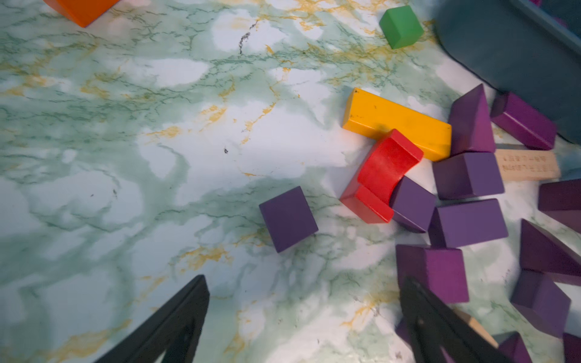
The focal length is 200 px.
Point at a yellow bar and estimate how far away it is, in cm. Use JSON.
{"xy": [374, 115], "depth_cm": 16.2}
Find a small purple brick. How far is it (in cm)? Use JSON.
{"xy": [515, 116], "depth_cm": 19.6}
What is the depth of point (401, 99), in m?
0.190
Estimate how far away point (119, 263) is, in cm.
12.0
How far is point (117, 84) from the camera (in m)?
0.142
